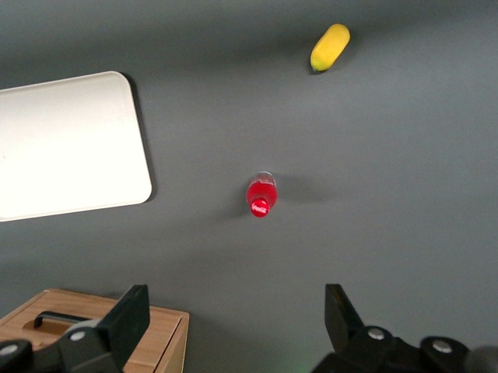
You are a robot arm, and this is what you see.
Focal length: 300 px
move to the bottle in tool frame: 2.2 cm right; 0.6 cm up; 32.4 cm forward
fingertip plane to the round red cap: 27.1 cm
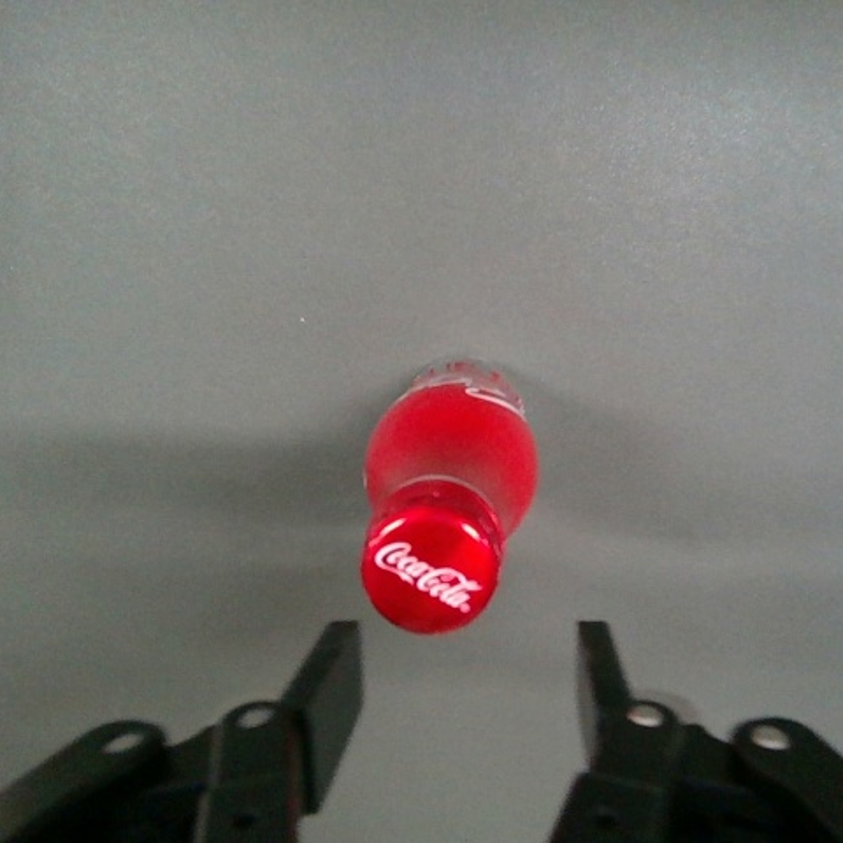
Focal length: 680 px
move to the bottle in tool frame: 0.4 cm left; 3.8 cm up; 2.8 cm back
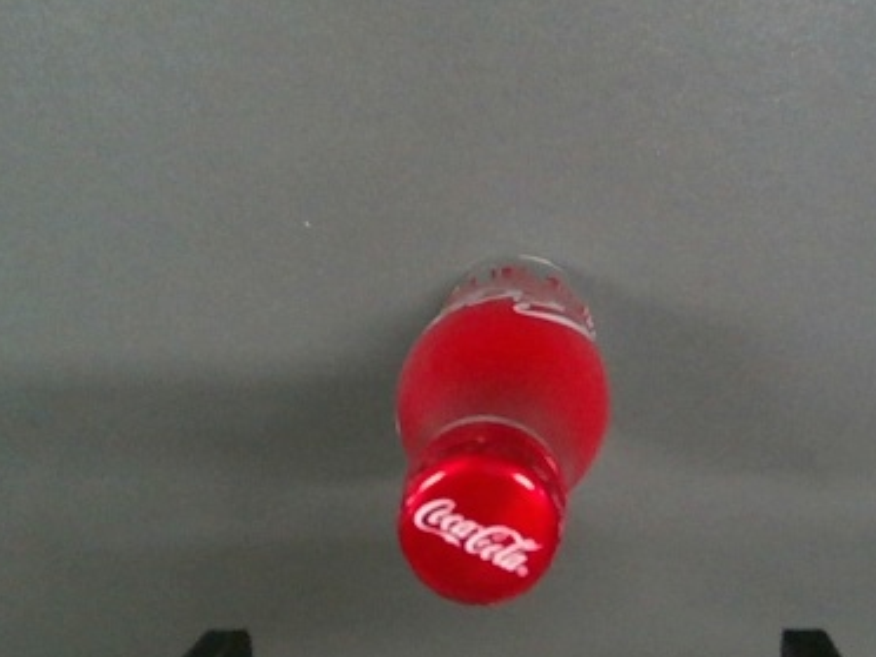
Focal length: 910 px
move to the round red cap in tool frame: 0.3 cm left; 2.9 cm up; 1.0 cm back
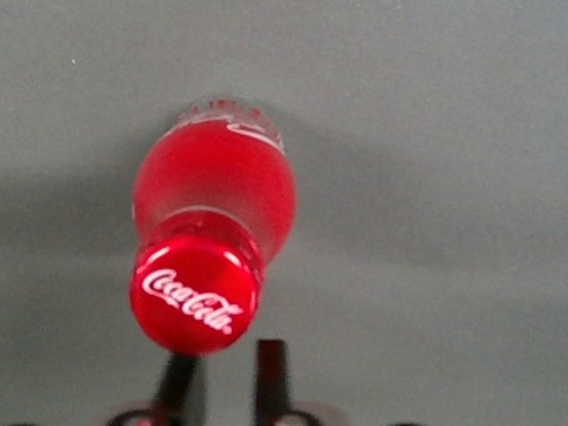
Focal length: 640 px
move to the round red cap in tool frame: 0.3 cm left; 3.2 cm up; 2.8 cm back
